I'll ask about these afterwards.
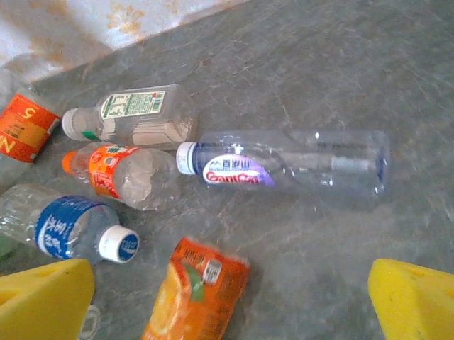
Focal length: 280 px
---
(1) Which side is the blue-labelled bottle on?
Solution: right
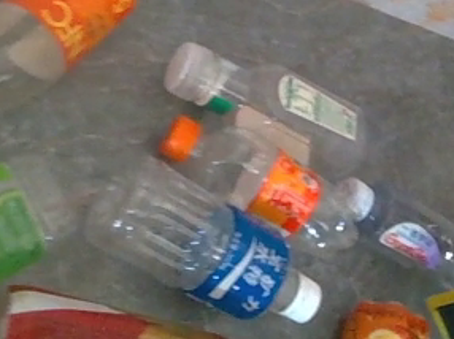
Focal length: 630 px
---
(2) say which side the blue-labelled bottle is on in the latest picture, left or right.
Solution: left
